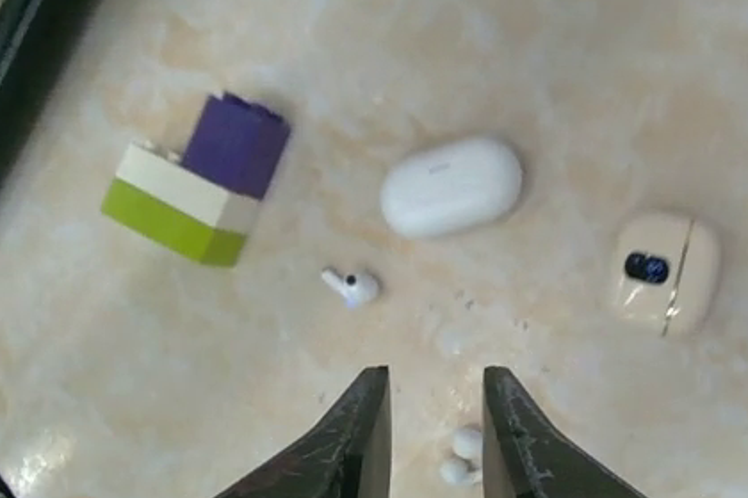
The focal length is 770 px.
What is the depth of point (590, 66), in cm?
36.0
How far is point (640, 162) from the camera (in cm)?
35.2
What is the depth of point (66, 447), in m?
0.419
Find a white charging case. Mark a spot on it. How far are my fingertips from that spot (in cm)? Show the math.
Where the fingertips would meet: at (437, 380), depth ~ 14.9 cm
White charging case: at (449, 189), depth ~ 34.9 cm
Ahead = object depth - fingertip depth = 34.9 - 14.9 = 20.0 cm
Right of the fingertips ~ 0.0 cm
Down from the fingertips ~ -5.9 cm
Distance = sqrt(ahead**2 + right**2 + down**2) = sqrt(20.0**2 + 0.0**2 + (-5.9)**2) = 20.9 cm
